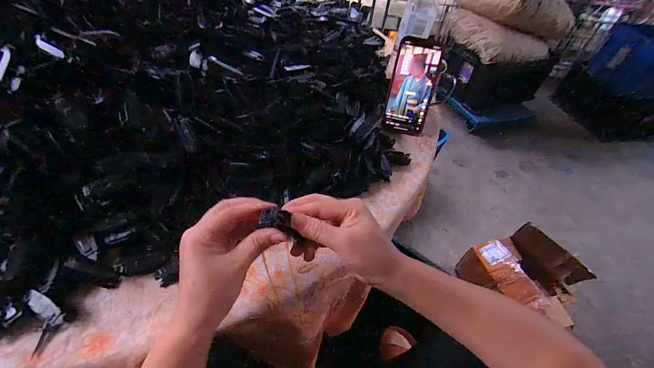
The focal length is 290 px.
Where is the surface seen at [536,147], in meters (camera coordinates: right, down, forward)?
(0.970, -0.167, 1.327)

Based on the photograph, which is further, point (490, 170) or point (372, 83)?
point (490, 170)

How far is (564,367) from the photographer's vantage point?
27.5 cm

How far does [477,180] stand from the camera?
54.77 inches

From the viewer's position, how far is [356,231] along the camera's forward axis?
256 millimetres

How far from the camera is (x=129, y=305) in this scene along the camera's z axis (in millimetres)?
290

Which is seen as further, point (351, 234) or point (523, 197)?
point (523, 197)

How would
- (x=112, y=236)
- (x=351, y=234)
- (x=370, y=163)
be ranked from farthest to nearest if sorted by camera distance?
(x=370, y=163) > (x=112, y=236) > (x=351, y=234)

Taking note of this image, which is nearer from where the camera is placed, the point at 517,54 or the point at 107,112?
the point at 107,112

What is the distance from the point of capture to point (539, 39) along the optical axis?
1.23 meters

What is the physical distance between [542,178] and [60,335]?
1.63 meters

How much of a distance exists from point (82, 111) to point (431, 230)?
4.075 ft

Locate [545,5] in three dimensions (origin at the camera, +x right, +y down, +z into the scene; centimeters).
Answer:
(84.4, -69.1, 111.0)

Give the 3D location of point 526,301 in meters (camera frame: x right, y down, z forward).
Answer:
(0.612, 0.362, 0.882)

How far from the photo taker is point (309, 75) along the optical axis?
459mm

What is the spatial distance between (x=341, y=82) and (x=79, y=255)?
0.42 metres

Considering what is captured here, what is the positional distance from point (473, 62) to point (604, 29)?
0.69 metres

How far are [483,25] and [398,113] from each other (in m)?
1.11

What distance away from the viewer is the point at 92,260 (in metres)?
0.30

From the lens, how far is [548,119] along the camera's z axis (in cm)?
142.6

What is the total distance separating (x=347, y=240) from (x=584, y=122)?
1.47 meters

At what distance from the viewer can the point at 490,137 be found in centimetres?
144.0

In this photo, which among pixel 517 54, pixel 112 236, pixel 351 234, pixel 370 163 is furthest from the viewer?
pixel 517 54
